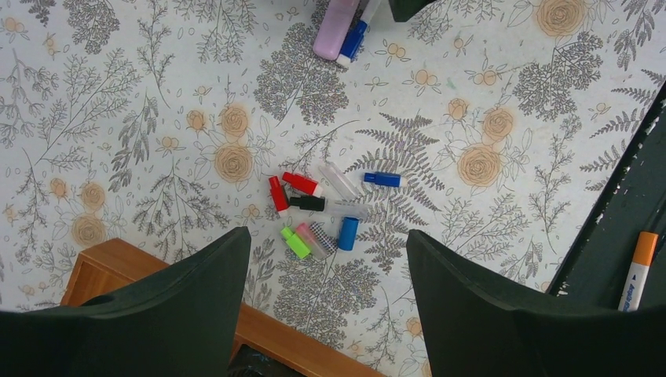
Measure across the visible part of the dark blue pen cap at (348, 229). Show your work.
Real size ≈ 3.3 cm
Edge pixels: (344, 250), (351, 217)
Size in pixels = √((351 − 344)² + (250 − 217)²) = 34 px
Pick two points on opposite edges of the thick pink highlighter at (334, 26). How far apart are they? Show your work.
Real size ≈ 2.2 cm
Edge pixels: (323, 22), (346, 31)
Size in pixels = √((346 − 323)² + (31 − 22)²) = 25 px
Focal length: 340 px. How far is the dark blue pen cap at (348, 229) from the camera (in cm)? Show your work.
Distance = focal length × real size / size in pixels = 340 × 3.3 / 34 = 33.0 cm
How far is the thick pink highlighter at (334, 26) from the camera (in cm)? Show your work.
Distance = focal length × real size / size in pixels = 340 × 2.2 / 25 = 29.9 cm
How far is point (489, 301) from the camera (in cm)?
7.3
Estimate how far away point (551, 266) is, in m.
0.325
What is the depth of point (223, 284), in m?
0.112
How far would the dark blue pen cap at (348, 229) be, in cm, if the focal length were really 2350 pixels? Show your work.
Distance = focal length × real size / size in pixels = 2350 × 3.3 / 34 = 228.1 cm
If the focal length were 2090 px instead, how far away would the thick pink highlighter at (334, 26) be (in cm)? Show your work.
Distance = focal length × real size / size in pixels = 2090 × 2.2 / 25 = 183.9 cm
